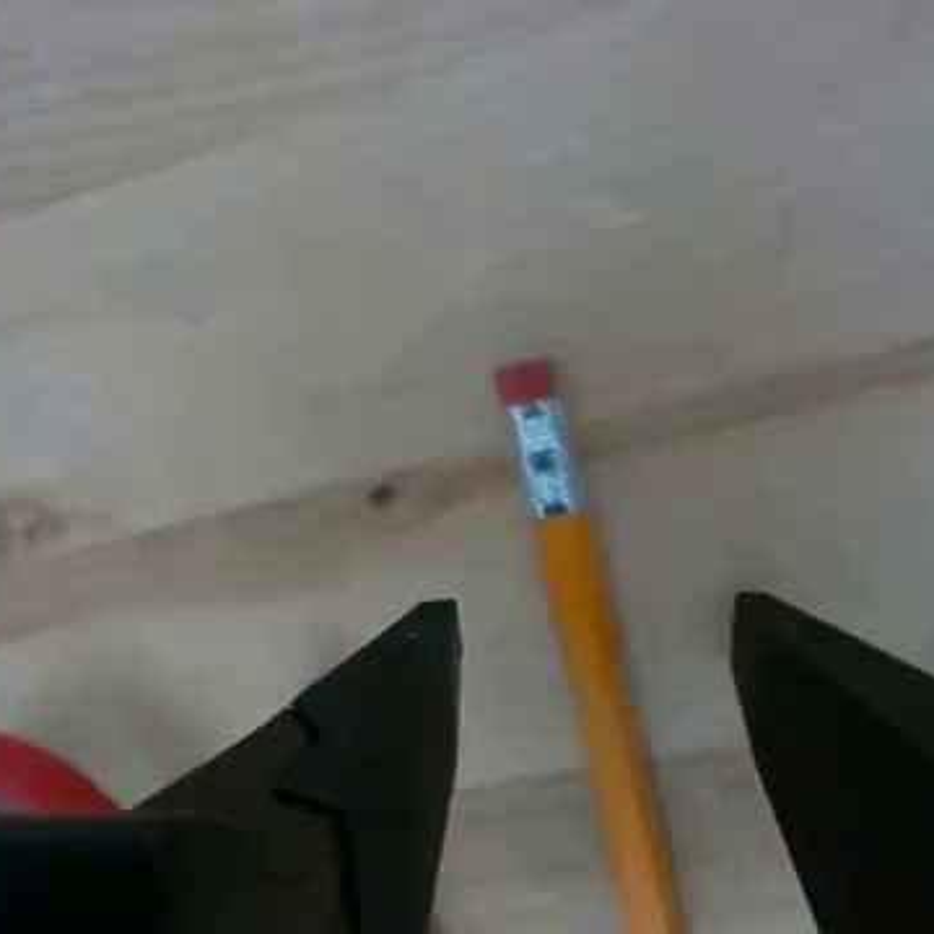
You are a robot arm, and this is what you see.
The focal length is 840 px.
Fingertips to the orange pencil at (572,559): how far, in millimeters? 10
